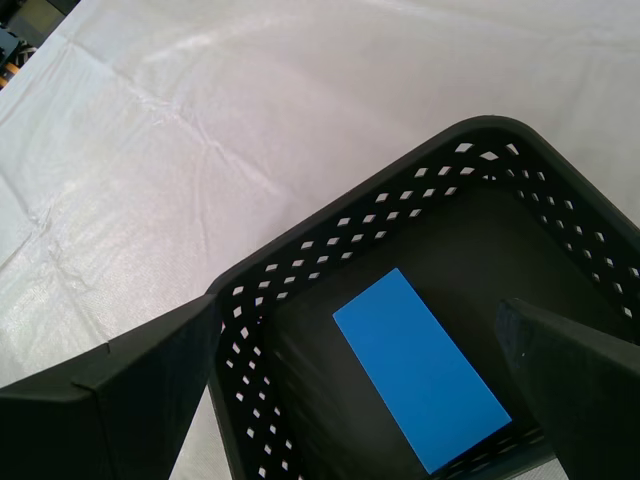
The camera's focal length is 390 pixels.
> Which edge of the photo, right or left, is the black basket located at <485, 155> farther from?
Left.
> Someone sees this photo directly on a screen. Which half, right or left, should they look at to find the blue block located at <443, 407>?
Right.
